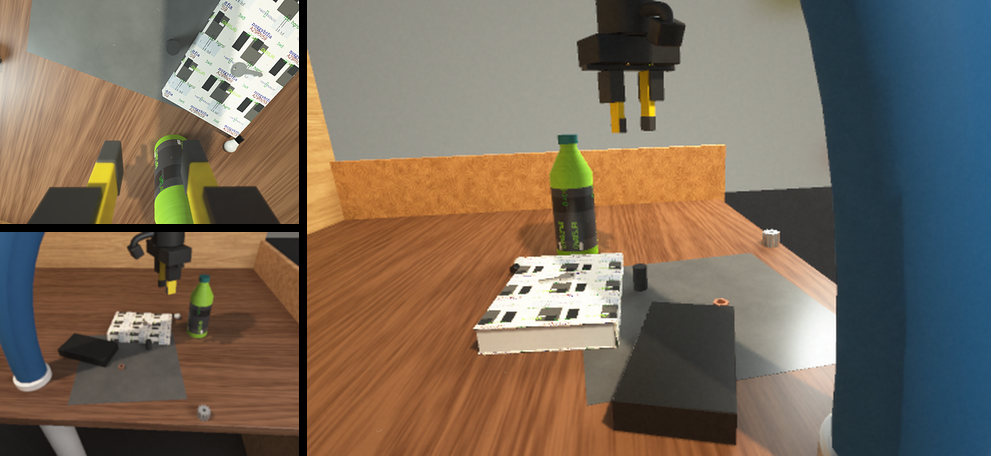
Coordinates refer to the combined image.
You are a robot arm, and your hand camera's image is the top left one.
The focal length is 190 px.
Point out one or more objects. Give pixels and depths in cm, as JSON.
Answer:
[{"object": "bottle", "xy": [170, 182], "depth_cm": 23.5}, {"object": "key", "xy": [242, 70], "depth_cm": 25.2}, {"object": "bulb", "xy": [233, 144], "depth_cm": 31.9}, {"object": "cap", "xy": [172, 47], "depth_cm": 24.2}, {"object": "book", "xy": [230, 43], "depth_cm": 24.1}]

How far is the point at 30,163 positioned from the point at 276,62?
0.446 metres

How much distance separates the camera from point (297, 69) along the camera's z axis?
0.253 m

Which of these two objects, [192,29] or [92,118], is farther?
[92,118]

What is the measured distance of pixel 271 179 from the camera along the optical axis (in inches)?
14.59

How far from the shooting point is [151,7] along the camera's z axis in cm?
25.1

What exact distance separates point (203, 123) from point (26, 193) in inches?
15.38

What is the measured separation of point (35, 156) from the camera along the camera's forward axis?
1.182ft

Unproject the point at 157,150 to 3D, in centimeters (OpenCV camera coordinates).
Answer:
(1.3, 6.5, 31.8)

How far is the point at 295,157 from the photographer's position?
34.7 centimetres

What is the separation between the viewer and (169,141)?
316mm

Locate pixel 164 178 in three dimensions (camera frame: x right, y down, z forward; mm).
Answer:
(20, 87, 247)

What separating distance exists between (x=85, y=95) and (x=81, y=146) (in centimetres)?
10.1

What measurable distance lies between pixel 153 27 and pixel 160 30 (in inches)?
0.40

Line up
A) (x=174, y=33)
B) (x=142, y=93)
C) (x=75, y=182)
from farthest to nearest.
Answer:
(x=75, y=182)
(x=142, y=93)
(x=174, y=33)

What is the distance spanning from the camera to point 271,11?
22.5 centimetres

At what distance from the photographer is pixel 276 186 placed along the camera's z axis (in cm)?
37.8

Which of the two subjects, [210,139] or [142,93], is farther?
[210,139]
